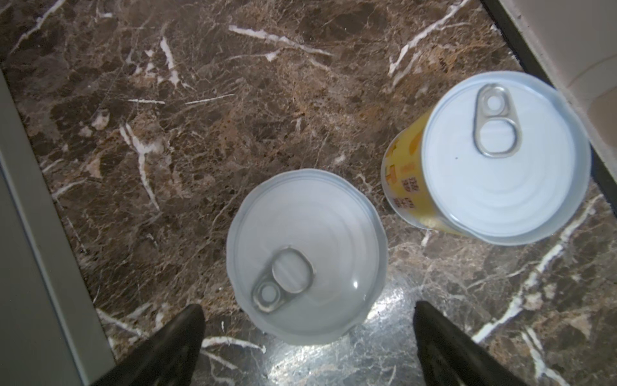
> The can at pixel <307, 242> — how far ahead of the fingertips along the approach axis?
About 0.019 meters
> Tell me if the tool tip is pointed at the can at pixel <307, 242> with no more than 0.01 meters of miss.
No
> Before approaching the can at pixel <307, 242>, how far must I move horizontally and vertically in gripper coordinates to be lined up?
Right: 0.001 meters; up: 0.022 meters
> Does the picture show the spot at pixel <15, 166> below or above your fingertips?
Above
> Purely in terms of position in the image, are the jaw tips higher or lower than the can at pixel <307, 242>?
Lower
